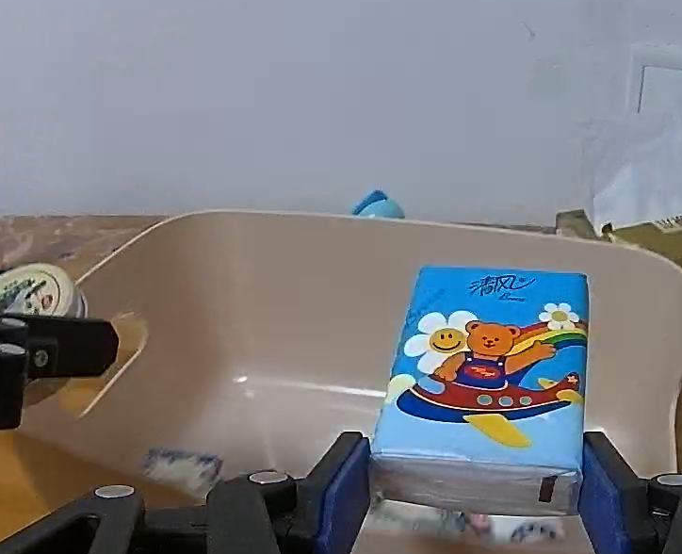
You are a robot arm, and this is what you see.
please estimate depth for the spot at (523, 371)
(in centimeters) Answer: 14.5 centimeters.
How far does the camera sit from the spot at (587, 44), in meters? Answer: 0.560 meters.
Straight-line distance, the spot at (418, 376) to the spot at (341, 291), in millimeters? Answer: 266 millimeters.
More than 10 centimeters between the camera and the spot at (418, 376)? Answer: Yes.
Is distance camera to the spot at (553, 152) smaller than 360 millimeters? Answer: No.
